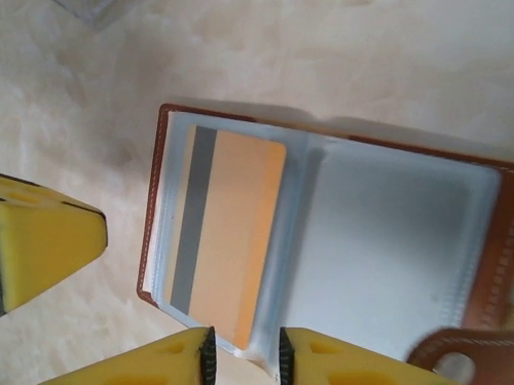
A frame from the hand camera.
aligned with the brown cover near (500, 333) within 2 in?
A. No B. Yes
A
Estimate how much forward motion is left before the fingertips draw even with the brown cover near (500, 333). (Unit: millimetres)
5 mm
